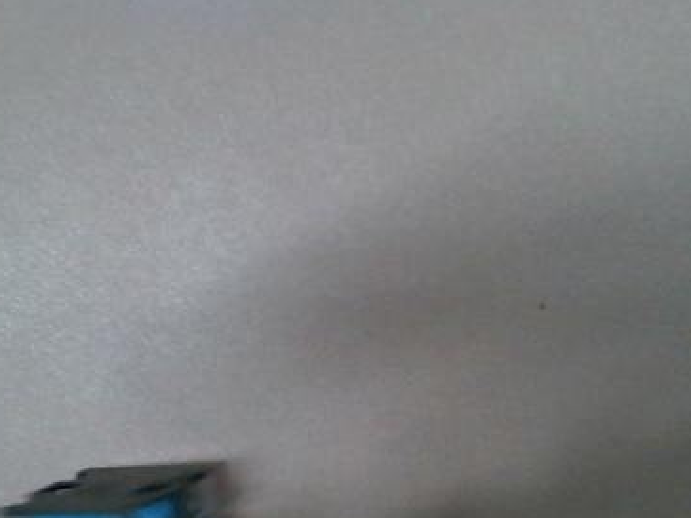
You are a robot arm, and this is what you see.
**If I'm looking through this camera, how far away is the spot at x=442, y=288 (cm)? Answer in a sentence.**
The range from the camera to the spot at x=442, y=288 is 16.0 cm.

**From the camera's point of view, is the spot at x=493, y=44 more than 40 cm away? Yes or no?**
no

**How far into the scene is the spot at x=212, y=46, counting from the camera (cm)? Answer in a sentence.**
The spot at x=212, y=46 sits 16.3 cm from the camera.

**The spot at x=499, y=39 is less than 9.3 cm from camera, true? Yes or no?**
no

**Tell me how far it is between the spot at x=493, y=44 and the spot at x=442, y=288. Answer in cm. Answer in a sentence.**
The actual distance between the spot at x=493, y=44 and the spot at x=442, y=288 is close to 5.1 cm.

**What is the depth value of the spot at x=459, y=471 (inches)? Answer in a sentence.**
The spot at x=459, y=471 is at a depth of 6.3 in.

